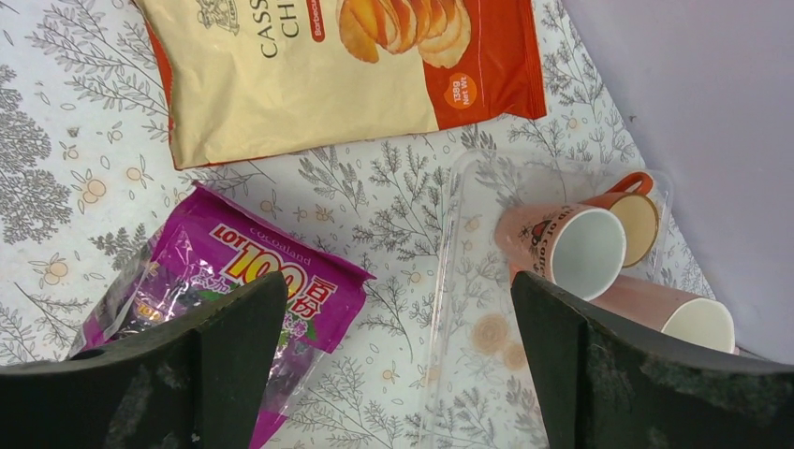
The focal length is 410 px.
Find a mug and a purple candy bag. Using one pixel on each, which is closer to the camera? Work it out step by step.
Mug: pixel (555, 224), depth ≈ 28.0 cm
Purple candy bag: pixel (216, 247), depth ≈ 22.8 cm
Depths: 22.8 < 28.0
Closer: purple candy bag
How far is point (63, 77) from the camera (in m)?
0.251
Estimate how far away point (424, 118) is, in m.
0.307
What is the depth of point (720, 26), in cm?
27.5
